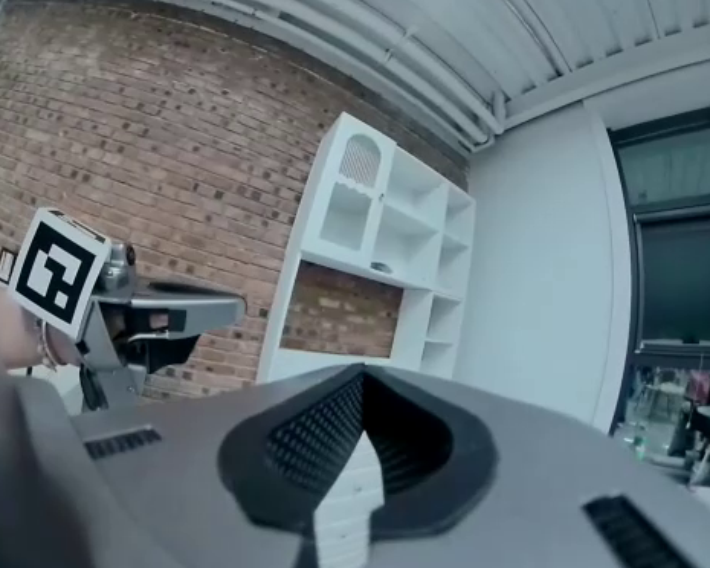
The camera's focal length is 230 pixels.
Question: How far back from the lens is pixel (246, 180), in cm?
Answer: 99.3cm from the camera.

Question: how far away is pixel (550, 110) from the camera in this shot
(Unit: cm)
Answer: It's roughly 107.6cm from the lens.

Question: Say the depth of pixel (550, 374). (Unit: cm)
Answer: About 96.9cm from the camera.

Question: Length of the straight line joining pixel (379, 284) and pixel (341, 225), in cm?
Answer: About 45.2cm, straight-line.

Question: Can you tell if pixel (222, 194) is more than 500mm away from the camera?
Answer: yep

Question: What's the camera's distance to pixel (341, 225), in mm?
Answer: About 1055mm.

